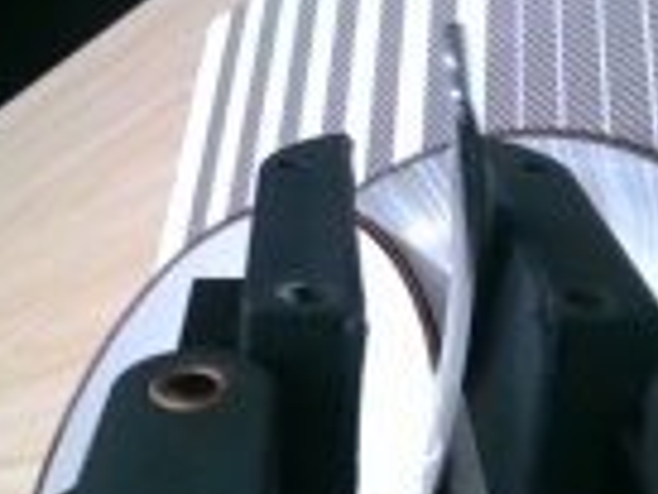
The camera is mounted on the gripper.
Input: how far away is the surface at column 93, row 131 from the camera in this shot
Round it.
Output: 49 cm.
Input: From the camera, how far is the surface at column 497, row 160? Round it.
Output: 10 cm.
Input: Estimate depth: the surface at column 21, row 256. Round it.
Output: 48 cm.
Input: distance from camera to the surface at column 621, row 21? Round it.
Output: 26 cm.
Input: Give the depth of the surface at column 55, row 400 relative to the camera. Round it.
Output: 40 cm.
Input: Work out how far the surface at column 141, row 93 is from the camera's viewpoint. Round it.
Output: 47 cm.
